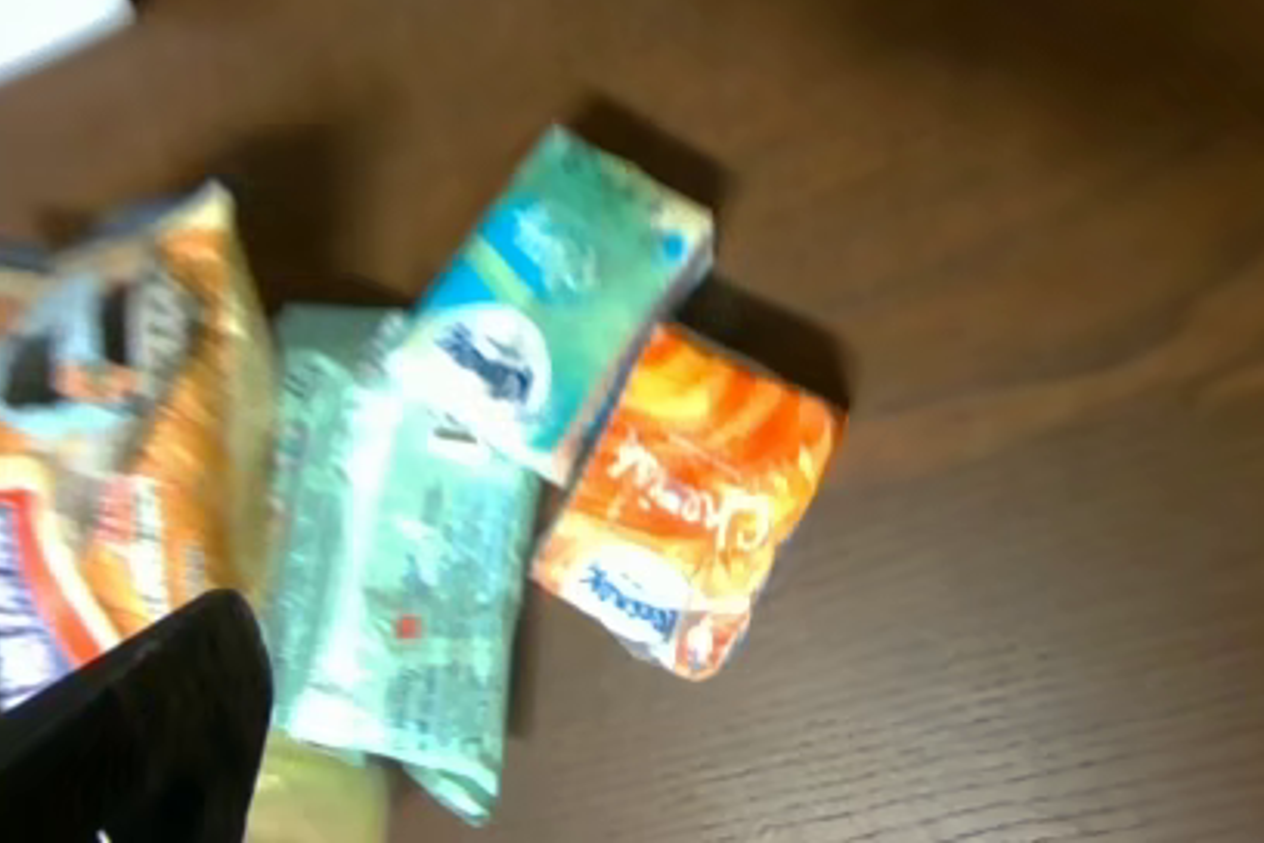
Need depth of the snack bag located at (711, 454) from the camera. about 23.8 centimeters
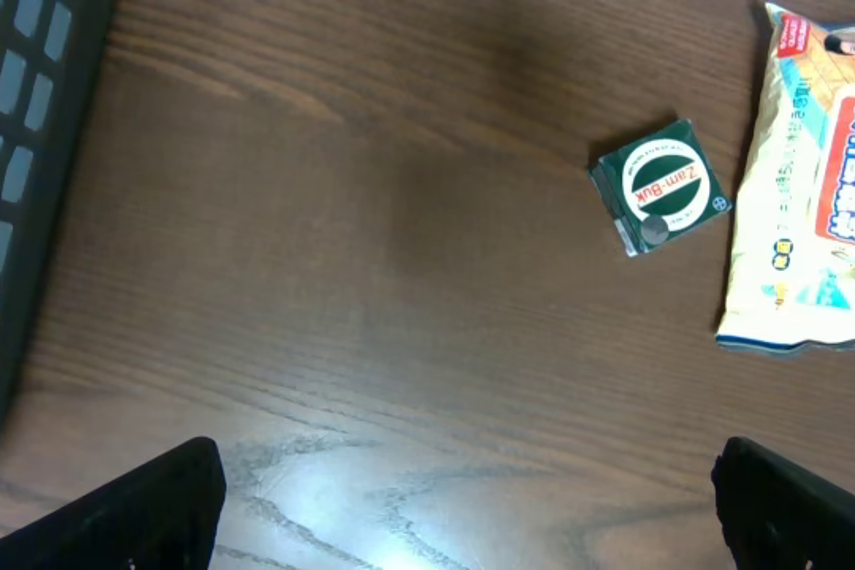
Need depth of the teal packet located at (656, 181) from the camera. about 30.4 centimeters
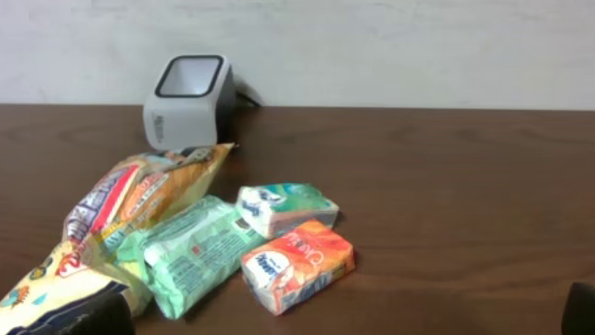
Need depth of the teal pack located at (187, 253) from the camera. about 30.4 centimeters
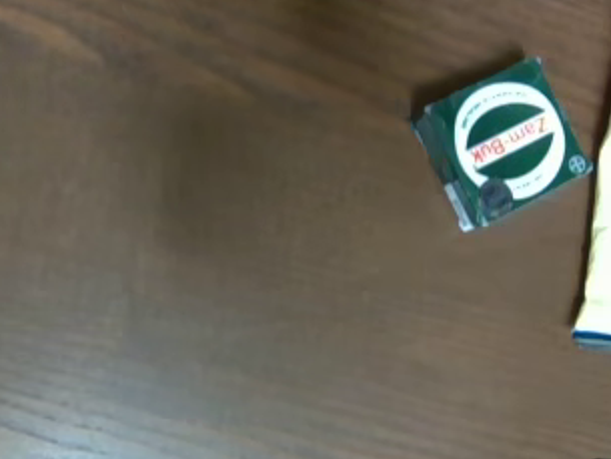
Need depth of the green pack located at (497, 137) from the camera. about 30.5 centimeters
